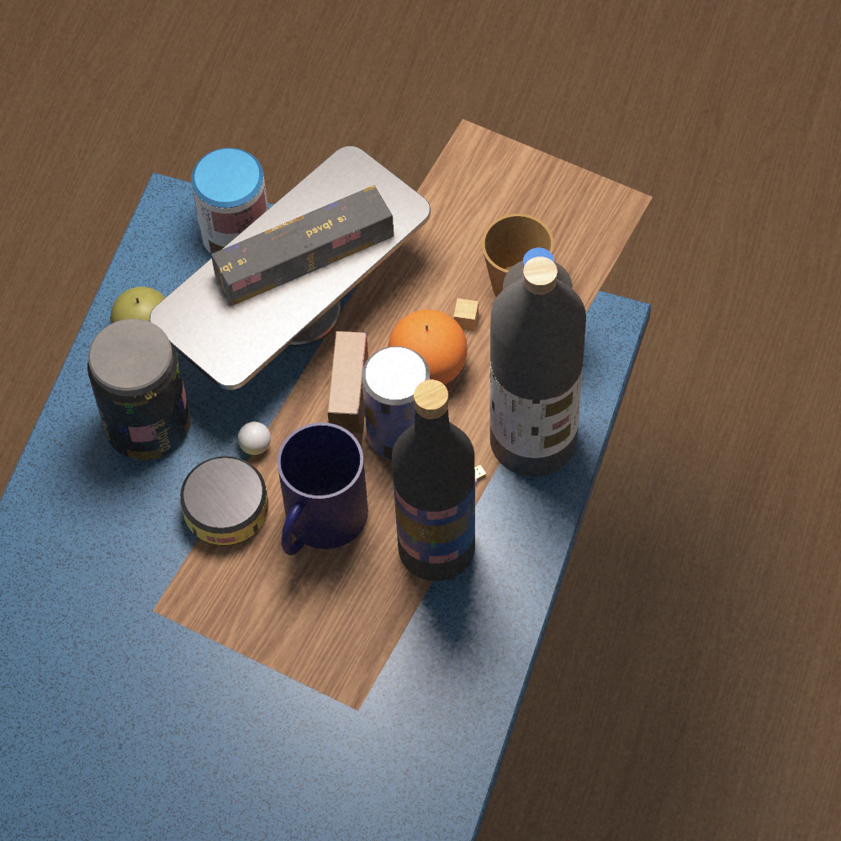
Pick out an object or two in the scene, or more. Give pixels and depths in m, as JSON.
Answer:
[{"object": "box", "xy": [348, 383], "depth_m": 2.315}, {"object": "bottle", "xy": [434, 489], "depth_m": 2.122}]

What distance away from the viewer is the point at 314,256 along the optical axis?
233.1 centimetres

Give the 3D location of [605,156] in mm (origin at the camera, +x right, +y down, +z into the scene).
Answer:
(280, -398, 3543)

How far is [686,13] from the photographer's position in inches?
144.57

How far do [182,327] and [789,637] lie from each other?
1.171 m

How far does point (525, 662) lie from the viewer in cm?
224.4

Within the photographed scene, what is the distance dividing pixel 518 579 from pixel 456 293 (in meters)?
0.335

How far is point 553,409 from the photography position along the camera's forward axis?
2.225m

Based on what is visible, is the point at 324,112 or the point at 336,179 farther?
the point at 324,112

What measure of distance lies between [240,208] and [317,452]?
275 mm

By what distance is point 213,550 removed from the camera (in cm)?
230.9

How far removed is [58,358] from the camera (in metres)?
3.392

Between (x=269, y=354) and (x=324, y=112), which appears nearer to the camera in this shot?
(x=269, y=354)

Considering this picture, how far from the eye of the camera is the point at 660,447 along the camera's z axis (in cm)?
329.9

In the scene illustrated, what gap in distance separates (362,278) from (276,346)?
0.117 metres

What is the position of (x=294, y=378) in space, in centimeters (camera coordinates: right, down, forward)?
(-12.9, -4.3, 240.2)

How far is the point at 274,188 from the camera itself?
3528 millimetres

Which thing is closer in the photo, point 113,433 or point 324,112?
point 113,433
